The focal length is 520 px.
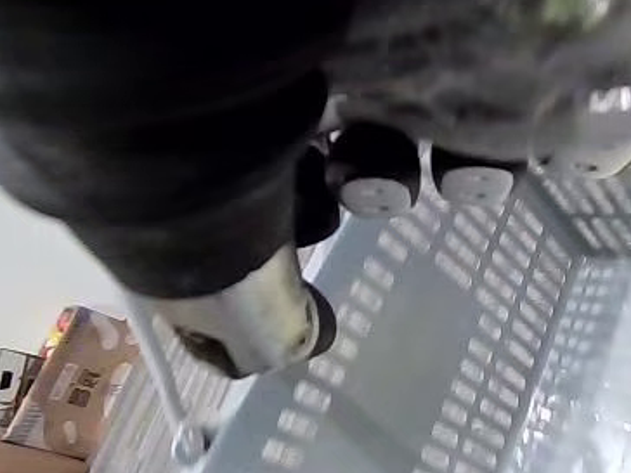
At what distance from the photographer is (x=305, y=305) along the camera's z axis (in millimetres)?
101

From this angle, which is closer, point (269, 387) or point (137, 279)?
point (137, 279)

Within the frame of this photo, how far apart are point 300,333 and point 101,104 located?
6.2 centimetres

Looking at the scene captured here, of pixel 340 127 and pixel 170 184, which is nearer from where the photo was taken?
pixel 170 184

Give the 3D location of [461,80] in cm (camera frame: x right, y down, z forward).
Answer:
(2.2, -2.4, 7.8)

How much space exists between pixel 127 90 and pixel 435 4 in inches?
1.42

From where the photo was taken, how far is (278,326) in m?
0.092

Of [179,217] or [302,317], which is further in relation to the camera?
[302,317]

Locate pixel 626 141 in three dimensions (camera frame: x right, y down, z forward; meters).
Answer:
(0.057, -0.018, 0.091)

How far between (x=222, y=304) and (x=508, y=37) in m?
0.055

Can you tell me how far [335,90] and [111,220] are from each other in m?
0.036

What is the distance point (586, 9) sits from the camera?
2.39 inches

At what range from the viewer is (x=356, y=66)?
0.232 ft

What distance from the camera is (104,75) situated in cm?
5.0

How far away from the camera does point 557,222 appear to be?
0.308 metres

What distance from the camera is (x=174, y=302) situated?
0.077 meters

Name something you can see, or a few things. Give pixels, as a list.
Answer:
- basket wall [406,354]

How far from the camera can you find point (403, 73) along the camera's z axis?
7.5 cm
